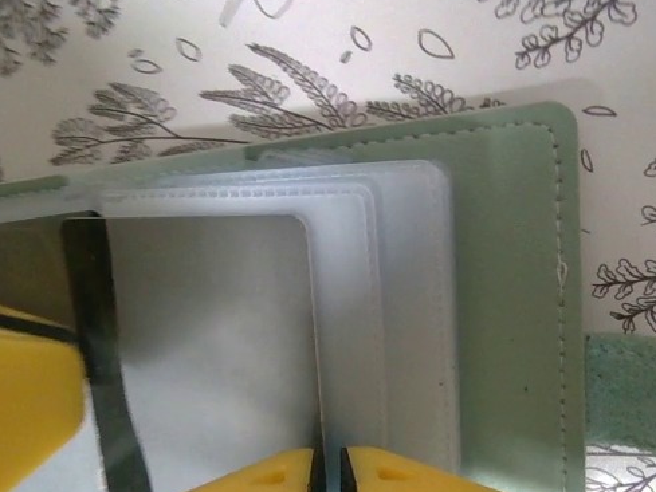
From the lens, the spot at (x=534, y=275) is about 91 millimeters away.
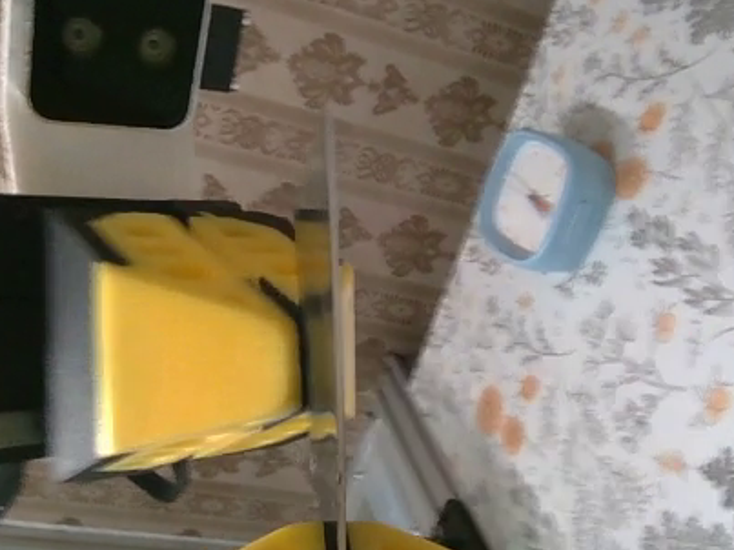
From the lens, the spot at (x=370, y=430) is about 780 millimeters away.
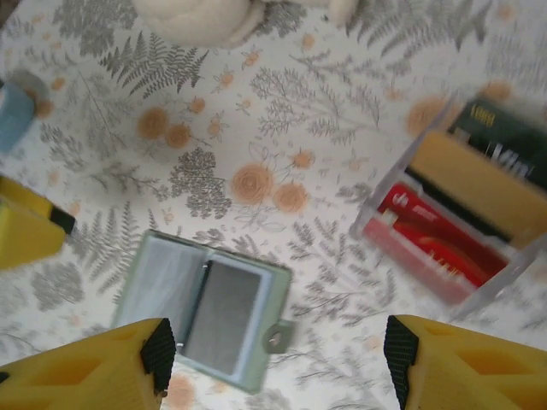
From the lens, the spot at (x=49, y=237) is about 177 millimeters away.
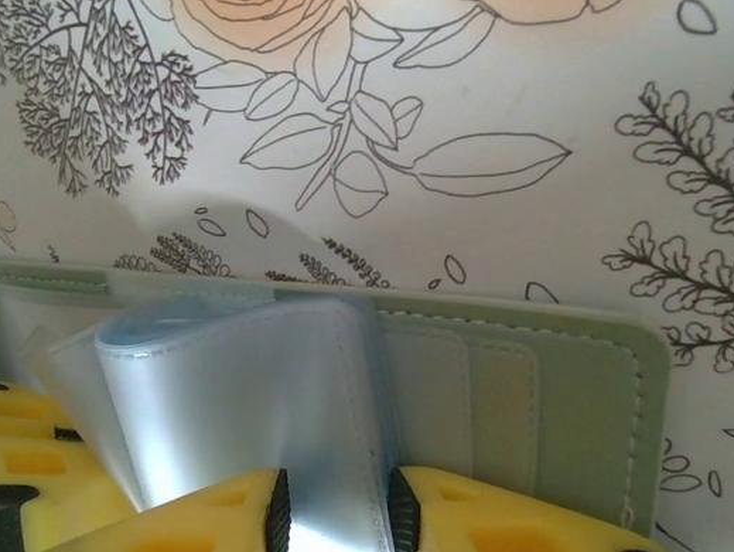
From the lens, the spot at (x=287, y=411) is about 90 millimeters away.
